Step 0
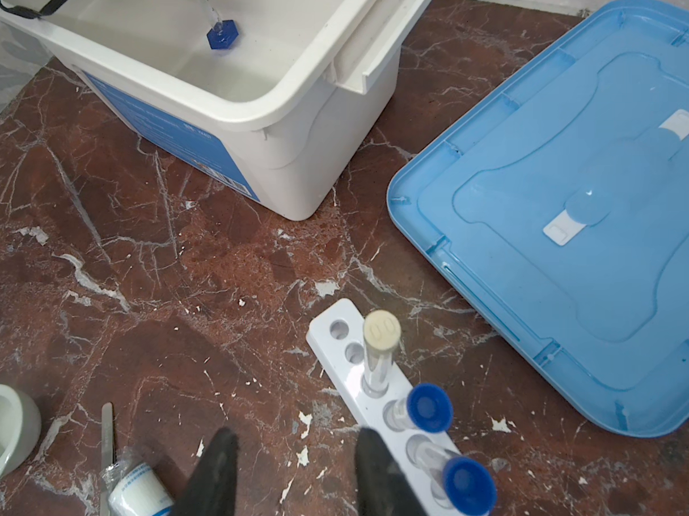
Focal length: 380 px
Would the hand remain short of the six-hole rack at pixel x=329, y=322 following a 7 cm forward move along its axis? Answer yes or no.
Yes
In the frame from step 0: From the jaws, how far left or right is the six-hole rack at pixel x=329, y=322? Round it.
Right: 3 cm
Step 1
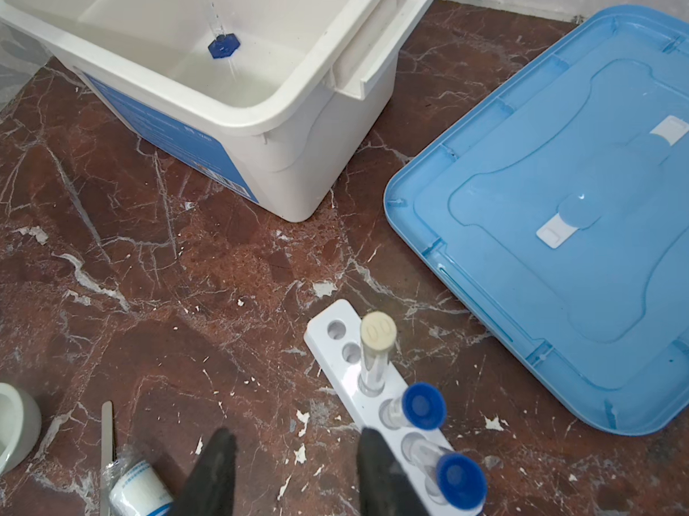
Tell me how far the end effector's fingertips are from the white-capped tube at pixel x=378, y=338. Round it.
Approximately 8 cm
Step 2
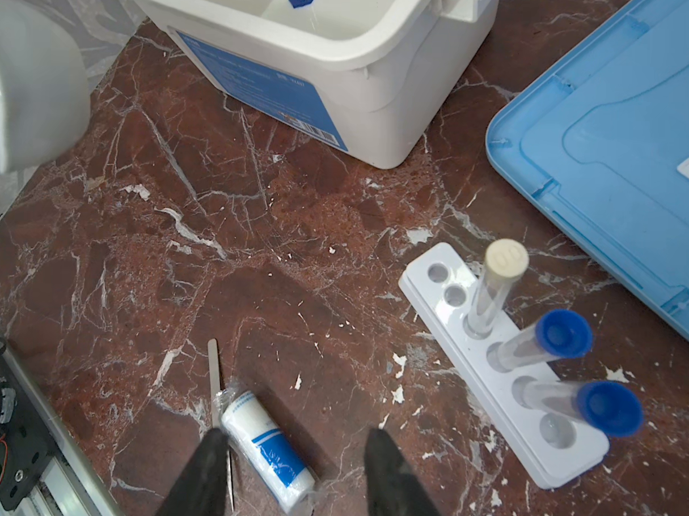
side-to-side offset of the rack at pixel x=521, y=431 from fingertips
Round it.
Right: 14 cm
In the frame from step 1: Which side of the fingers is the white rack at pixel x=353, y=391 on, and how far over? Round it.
Right: 4 cm
